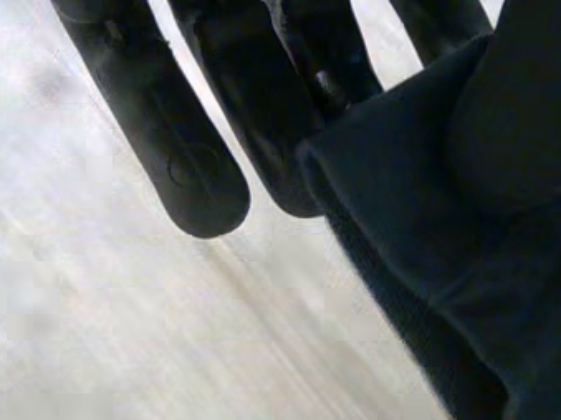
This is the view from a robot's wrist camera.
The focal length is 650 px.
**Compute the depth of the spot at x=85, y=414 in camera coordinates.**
Somewhere near 23.8 in.

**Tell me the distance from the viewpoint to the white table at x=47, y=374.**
It's roughly 24.8 in from the lens.

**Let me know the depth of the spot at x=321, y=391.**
Looks like 23.0 in.

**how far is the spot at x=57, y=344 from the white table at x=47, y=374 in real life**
1.1 in or so.

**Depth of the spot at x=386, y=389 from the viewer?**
The camera is 22.8 in from the spot at x=386, y=389.

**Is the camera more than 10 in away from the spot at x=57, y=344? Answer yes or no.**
yes

